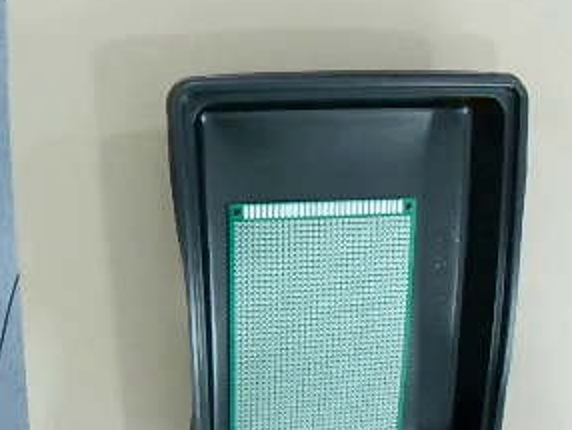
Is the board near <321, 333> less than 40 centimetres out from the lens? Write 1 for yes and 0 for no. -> 1
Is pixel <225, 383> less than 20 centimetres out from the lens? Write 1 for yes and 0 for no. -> 0
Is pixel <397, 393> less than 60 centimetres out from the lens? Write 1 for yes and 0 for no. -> 1
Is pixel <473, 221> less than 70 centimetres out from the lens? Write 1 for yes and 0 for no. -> 1
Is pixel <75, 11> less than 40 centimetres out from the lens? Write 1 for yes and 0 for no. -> 1
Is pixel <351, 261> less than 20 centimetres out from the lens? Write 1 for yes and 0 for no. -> 0
